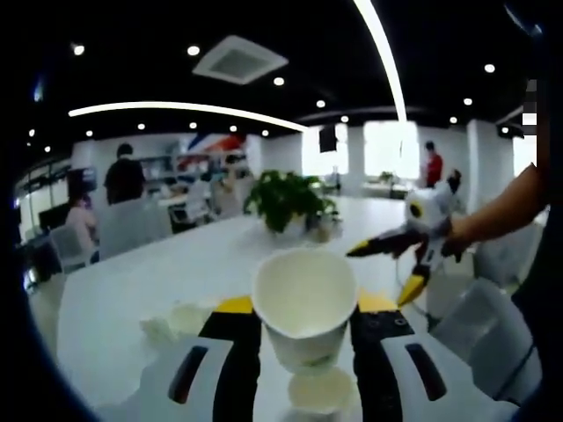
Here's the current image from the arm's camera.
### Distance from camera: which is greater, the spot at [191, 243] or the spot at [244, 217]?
the spot at [244, 217]

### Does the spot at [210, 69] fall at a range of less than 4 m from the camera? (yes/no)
yes

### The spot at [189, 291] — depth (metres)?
0.44 m

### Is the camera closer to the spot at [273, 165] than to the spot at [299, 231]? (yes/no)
no

